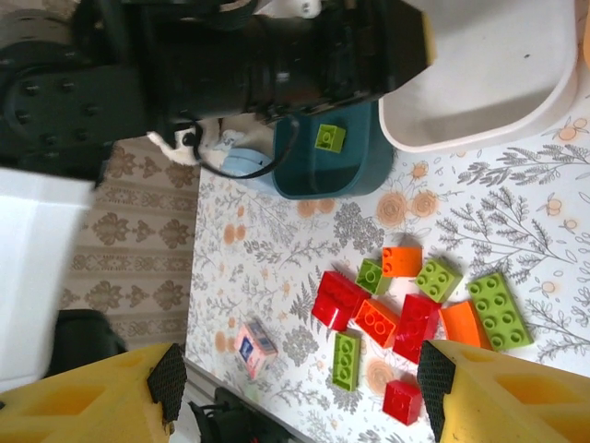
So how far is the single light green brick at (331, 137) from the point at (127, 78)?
~33.5 cm.
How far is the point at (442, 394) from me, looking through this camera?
~8.1 cm.
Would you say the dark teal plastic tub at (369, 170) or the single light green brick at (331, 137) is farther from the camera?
The single light green brick.
